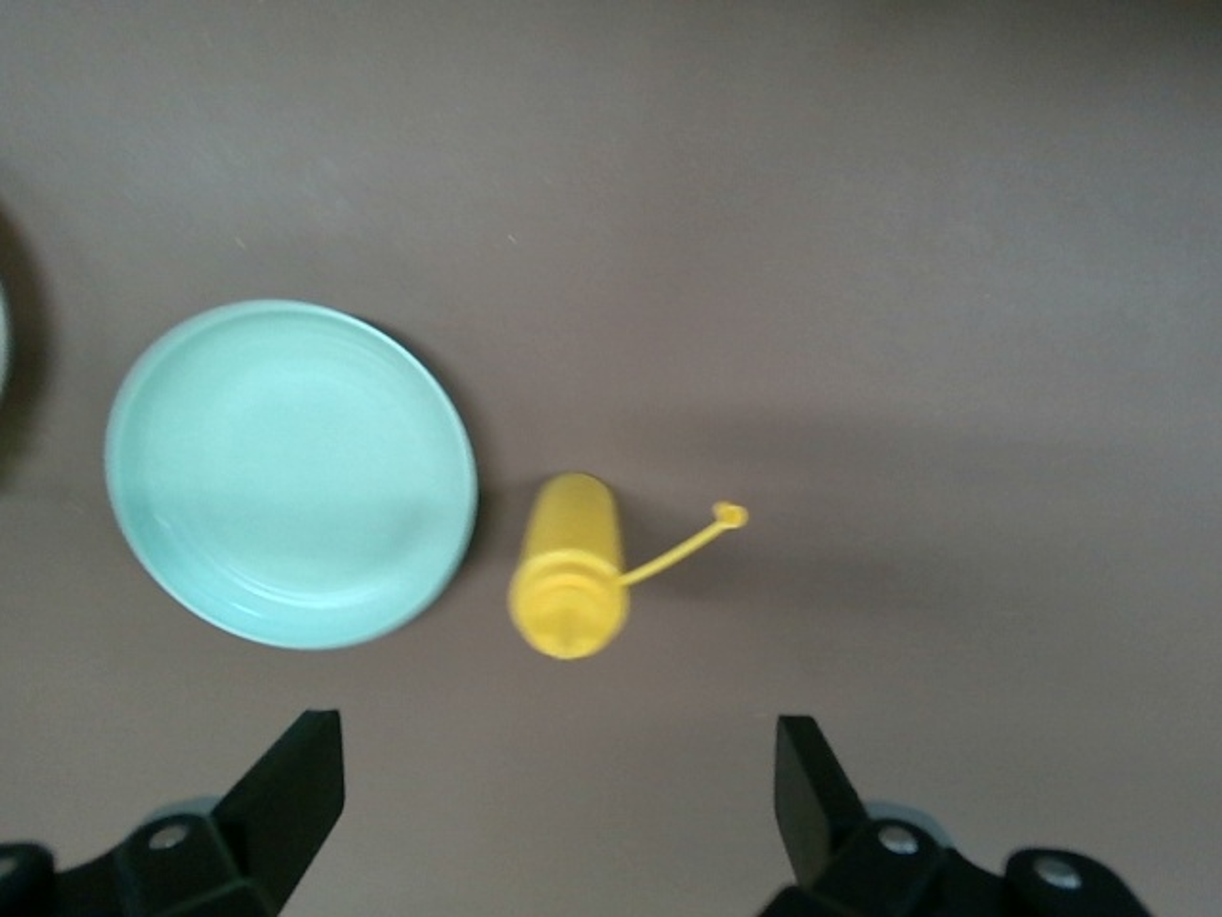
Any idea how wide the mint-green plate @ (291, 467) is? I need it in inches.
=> 7.9 in
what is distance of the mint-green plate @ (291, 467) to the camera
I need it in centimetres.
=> 42.6 cm
